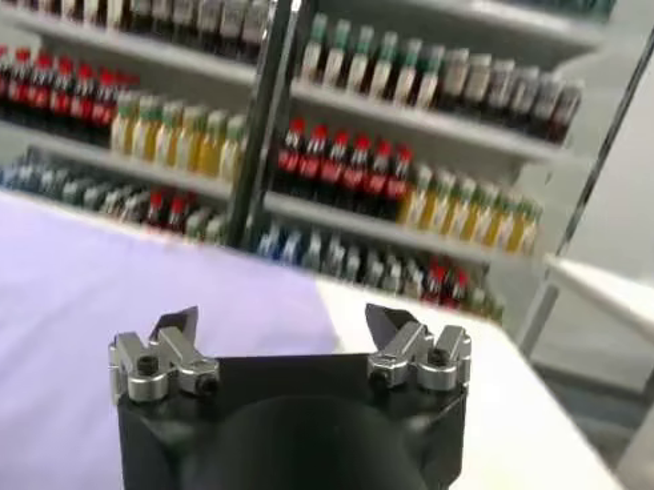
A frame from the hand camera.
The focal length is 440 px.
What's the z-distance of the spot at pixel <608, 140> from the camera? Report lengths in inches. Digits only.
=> 52
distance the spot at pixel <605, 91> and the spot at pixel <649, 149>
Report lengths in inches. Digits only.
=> 27
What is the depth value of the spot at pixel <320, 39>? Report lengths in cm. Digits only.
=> 115
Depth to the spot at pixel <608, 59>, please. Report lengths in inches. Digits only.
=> 53
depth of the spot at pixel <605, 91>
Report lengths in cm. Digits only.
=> 137
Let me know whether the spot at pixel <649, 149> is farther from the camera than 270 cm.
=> no
